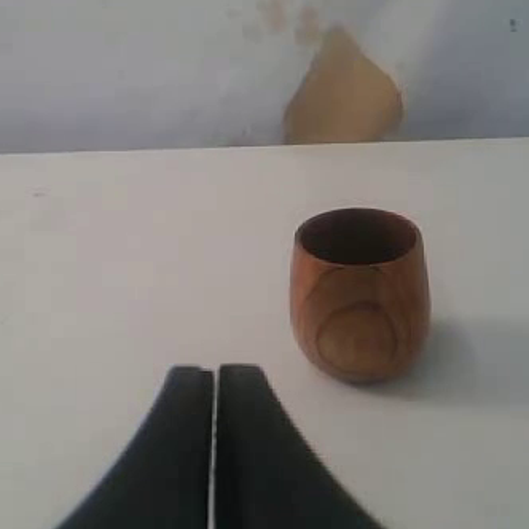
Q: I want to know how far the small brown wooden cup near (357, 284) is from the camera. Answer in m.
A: approximately 0.388 metres
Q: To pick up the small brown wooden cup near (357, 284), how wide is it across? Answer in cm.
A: approximately 7.1 centimetres
